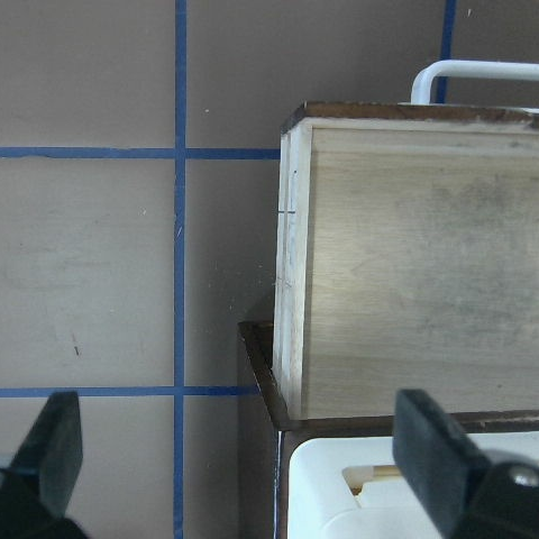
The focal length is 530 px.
Distance the end effector must still advance to draw even with the handle at (x=446, y=67)?
=> 21.2 cm
Tell me the sideways offset of the handle at (x=446, y=67) relative to the end effector.
=> 14.3 cm to the right
